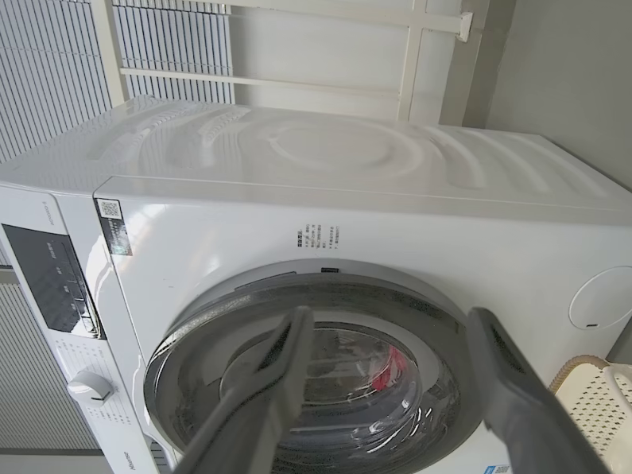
Estimate the camera's range to the spot at column 1, row 92. Give it in centimetres. Roughly is fine. Tell me briefly.

The depth is 128cm.

Estimate the camera's range to the spot at column 378, row 135. Give it in centimetres. Roughly is fine. Tell me briefly.

The depth is 65cm.

Estimate the camera's range to the spot at column 610, row 130. Give it in centimetres. Roughly is fine. Tell me briefly.

The depth is 58cm.

Estimate the camera's range to the spot at column 273, row 173. Give it in centimetres. Roughly is fine. Tell me briefly.

The depth is 49cm.

Estimate the camera's range to the spot at column 364, row 51. Give it in centimetres. Roughly is fine. Tell me briefly.

The depth is 116cm.

Estimate the camera's range to the spot at column 117, row 186. Give it in centimetres. Roughly is fine. Tell me briefly.

The depth is 45cm.

dist the spot at column 273, row 173 to the spot at column 610, row 130? Give it in centimetres. Roughly is fine. Tell me briefly.

About 55cm apart.

If I'm looking through this camera, how far away is the spot at column 491, row 233? Give it in centimetres. Roughly is fine. Tell me briefly.

I'd estimate 42cm.

